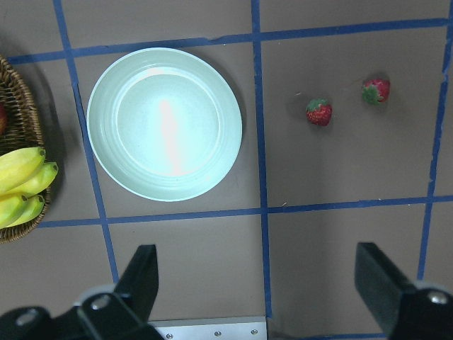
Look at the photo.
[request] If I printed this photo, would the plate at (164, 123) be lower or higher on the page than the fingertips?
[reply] higher
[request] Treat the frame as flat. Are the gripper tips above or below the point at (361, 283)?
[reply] above
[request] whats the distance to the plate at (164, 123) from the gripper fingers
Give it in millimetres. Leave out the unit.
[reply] 313
